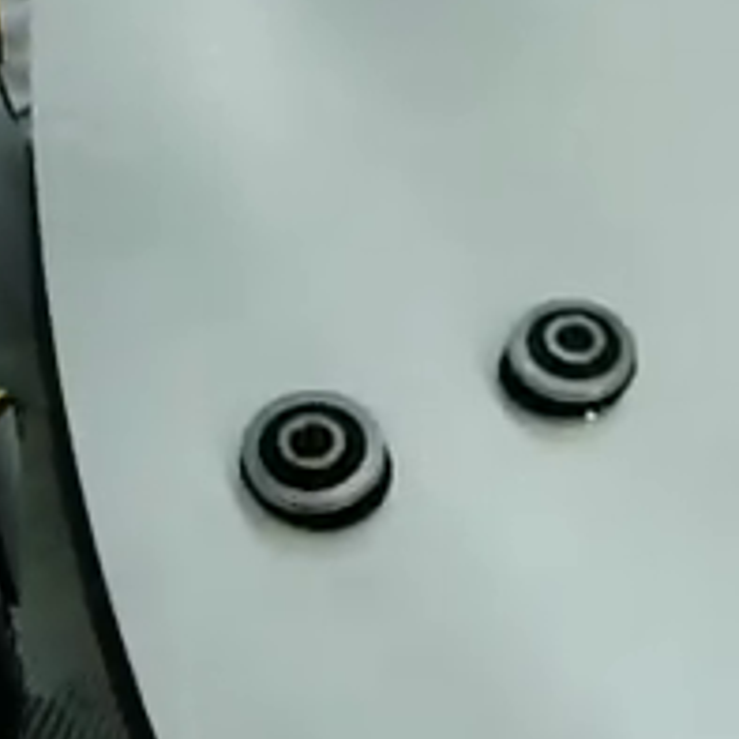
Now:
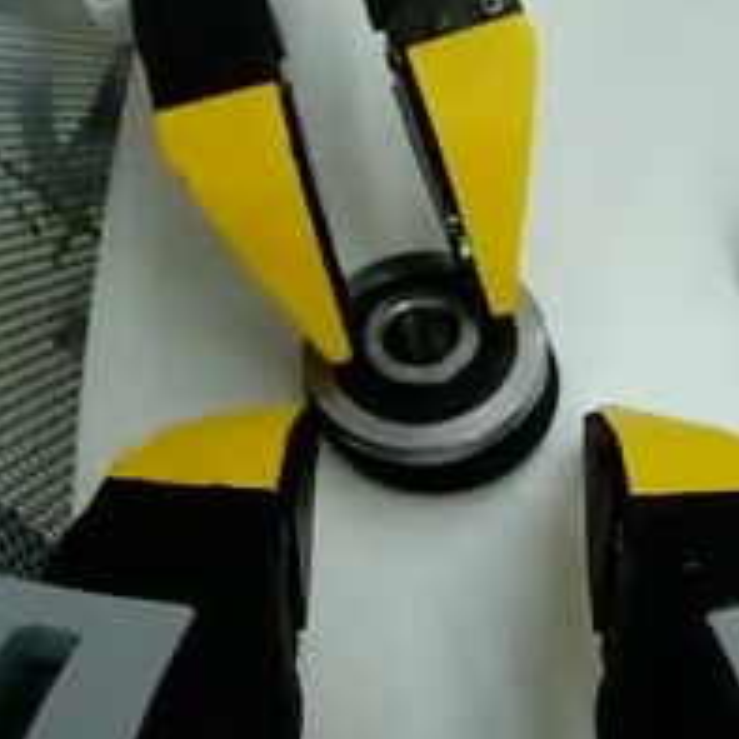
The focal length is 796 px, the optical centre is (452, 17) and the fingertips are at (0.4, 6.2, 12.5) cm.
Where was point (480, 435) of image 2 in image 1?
[347, 496]
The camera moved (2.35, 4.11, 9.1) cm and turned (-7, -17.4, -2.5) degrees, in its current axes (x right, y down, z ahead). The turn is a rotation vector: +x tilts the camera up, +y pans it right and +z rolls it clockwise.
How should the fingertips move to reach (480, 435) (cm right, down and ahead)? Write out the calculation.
Match in image 1: (347, 496)
Lens distortion: too large to triangulate
Estimated depth ≈ 11.0 cm
Right of the camera ≈ 0.4 cm
Down from the camera ≈ 6.4 cm
Offset = (right, down, depth) − fingertips = (0.4, 6.4, 11.0) − (0.4, 6.2, 12.5) = (0.0, 0.2, -1.5) cm
Between the fingers? yes
